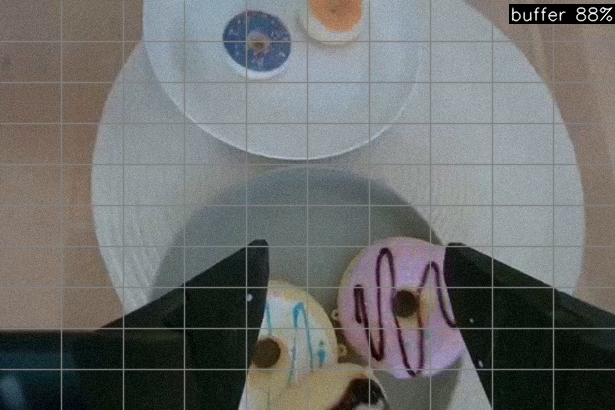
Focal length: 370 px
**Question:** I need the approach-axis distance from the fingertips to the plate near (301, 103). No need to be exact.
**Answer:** Approx. 18 cm.

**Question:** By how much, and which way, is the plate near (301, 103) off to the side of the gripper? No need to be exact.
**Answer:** Left 3 cm.

